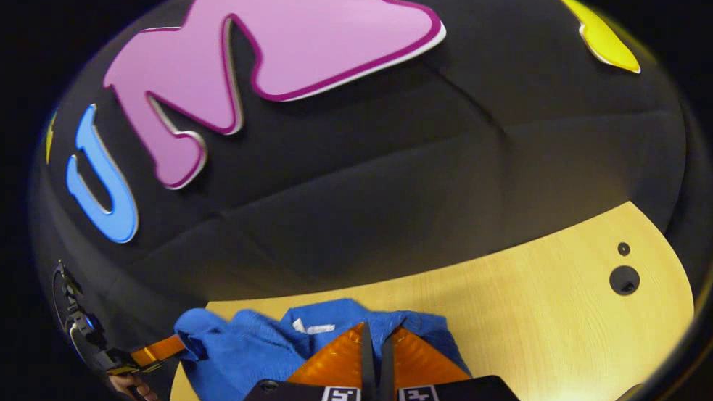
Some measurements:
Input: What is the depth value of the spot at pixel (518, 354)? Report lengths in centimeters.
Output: about 14.9 cm
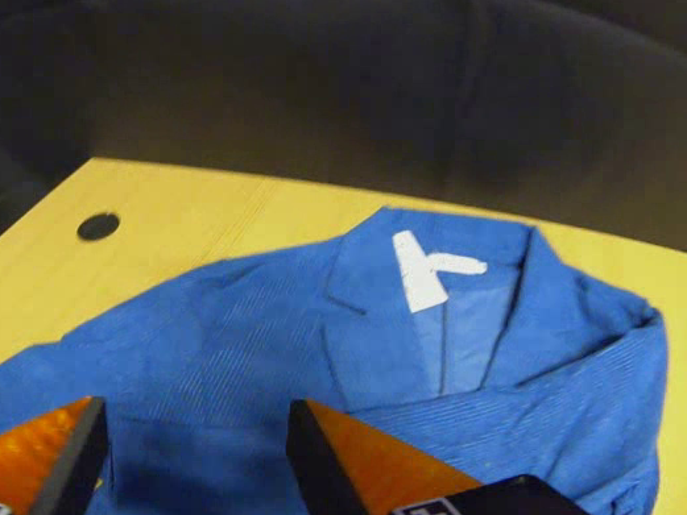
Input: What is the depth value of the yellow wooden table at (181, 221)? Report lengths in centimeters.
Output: about 39.2 cm
